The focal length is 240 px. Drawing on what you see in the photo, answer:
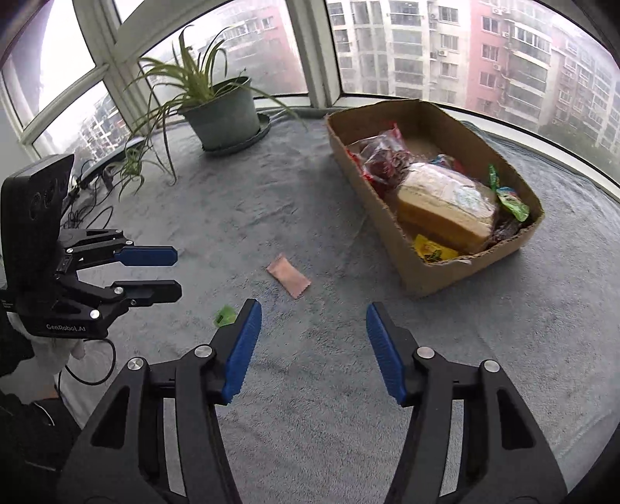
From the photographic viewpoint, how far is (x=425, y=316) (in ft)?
0.605

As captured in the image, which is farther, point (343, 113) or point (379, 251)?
point (343, 113)

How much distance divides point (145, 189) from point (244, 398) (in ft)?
1.558

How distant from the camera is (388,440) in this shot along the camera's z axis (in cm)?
13.2

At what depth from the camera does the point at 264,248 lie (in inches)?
10.31

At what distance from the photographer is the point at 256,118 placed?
40.6 centimetres

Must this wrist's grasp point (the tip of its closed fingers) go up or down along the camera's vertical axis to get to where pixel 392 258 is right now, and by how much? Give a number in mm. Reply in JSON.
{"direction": "up", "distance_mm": 24}

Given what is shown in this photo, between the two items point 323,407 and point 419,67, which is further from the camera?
point 419,67

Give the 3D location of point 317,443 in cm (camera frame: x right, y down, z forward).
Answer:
(0.5, 15.6, 14.1)

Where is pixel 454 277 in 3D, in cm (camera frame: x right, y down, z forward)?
(11.6, 2.6, 16.8)

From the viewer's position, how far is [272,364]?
0.612ft

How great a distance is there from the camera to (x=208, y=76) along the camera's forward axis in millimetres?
322

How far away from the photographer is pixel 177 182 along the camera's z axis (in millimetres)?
395

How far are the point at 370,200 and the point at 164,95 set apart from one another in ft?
2.819

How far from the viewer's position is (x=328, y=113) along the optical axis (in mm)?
410

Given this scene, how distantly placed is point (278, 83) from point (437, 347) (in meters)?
0.572

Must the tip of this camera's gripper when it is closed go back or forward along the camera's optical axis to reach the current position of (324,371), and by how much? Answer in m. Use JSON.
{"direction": "forward", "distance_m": 0.047}

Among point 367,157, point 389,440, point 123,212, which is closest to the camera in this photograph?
point 389,440

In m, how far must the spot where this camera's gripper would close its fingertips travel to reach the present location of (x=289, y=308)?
0.092

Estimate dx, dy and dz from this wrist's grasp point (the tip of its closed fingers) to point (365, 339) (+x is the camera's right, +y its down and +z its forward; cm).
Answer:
(4.4, 4.2, 5.7)

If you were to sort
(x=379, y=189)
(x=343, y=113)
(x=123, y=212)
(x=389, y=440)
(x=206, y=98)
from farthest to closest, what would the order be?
(x=123, y=212) > (x=206, y=98) > (x=343, y=113) > (x=379, y=189) > (x=389, y=440)

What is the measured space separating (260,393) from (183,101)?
45.7 centimetres

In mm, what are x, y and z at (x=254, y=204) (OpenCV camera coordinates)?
(-76, -53, 307)

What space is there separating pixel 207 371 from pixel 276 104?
0.551 m

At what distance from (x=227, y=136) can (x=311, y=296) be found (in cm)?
32.6

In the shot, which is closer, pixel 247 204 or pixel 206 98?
pixel 247 204

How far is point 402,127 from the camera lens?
0.323 m
